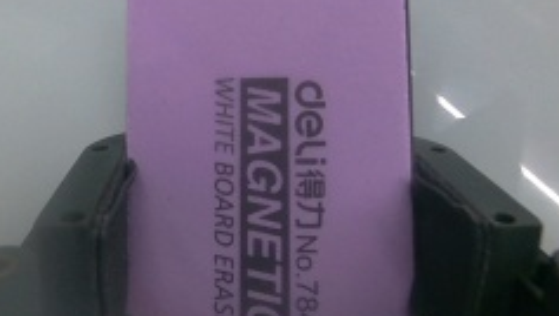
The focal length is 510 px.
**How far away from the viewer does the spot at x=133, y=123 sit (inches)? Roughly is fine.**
Maybe 3 inches.

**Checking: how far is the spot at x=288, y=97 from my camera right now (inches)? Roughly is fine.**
Estimated at 3 inches.

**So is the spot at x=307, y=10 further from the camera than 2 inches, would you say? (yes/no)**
Yes

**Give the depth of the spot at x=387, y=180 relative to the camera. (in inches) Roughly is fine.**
About 3 inches from the camera.

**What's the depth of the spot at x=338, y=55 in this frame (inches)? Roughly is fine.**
3 inches or so.

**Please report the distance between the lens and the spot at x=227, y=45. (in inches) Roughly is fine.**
Roughly 3 inches.

